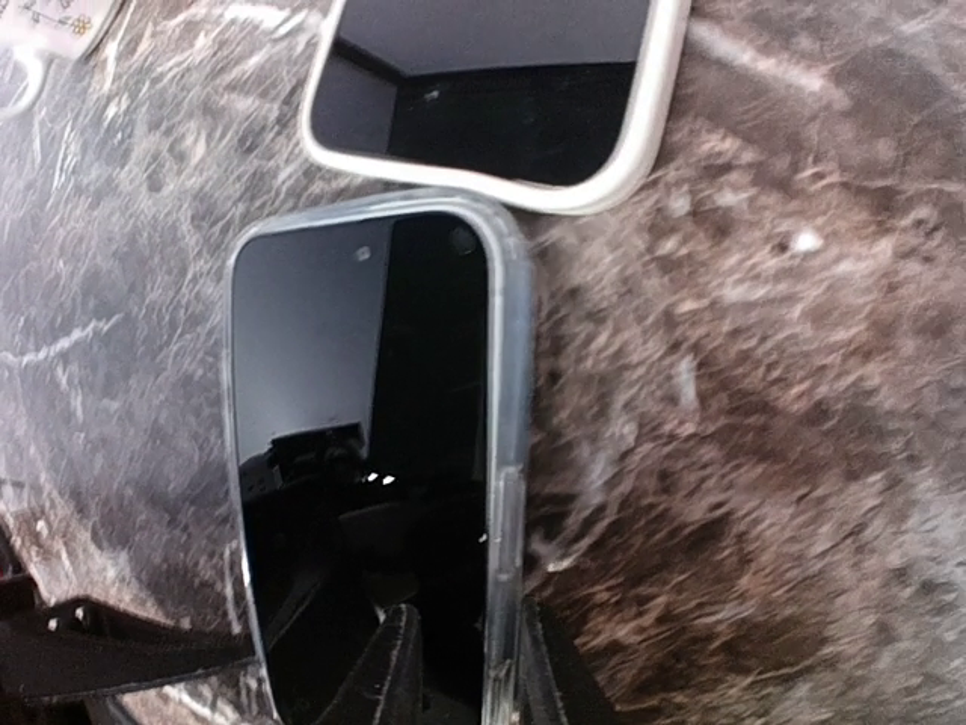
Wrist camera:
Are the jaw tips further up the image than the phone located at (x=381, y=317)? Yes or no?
no
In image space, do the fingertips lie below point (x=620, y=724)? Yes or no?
no
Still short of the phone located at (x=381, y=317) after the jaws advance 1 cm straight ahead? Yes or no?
yes
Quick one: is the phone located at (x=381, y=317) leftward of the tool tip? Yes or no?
yes
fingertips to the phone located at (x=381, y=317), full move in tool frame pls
left by 1.6 cm, up by 5.5 cm, forward by 2.4 cm
